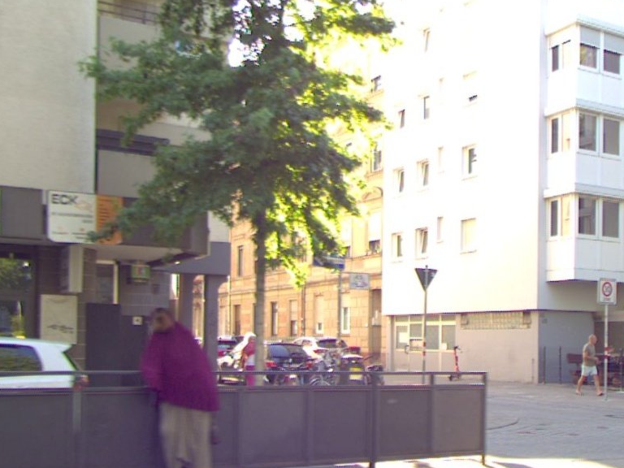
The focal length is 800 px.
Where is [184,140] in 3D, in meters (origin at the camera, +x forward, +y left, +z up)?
(11.40, 1.76, 1.23)

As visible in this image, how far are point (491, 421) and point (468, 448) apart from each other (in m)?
5.85

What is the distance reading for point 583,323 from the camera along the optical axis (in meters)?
27.9

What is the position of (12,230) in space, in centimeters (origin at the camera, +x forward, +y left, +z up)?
(1319, 480, 3)

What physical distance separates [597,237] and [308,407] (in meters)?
21.6

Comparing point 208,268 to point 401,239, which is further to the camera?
point 401,239

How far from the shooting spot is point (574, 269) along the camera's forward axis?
2598 centimetres

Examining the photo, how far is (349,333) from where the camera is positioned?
37382mm

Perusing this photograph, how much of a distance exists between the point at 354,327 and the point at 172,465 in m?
30.9

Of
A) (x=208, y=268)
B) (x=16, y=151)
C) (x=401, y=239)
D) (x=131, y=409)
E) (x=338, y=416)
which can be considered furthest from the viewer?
(x=401, y=239)

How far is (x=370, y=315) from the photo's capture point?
36541 mm

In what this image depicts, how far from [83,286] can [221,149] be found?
577cm

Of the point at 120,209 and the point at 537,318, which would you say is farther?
the point at 537,318

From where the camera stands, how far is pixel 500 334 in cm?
2817

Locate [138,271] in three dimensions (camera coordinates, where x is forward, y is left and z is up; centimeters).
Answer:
(1796, 384, -83)

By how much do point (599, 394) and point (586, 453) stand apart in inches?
462

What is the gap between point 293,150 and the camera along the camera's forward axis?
477 inches

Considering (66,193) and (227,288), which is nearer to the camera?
(66,193)

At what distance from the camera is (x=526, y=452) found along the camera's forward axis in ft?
31.2

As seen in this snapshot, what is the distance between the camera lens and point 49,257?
15.0 meters

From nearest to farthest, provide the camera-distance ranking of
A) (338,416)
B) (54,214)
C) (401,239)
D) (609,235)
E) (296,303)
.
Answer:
(338,416), (54,214), (609,235), (401,239), (296,303)

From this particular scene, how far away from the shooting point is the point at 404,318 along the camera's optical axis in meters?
33.7

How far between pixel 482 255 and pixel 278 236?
1600 cm
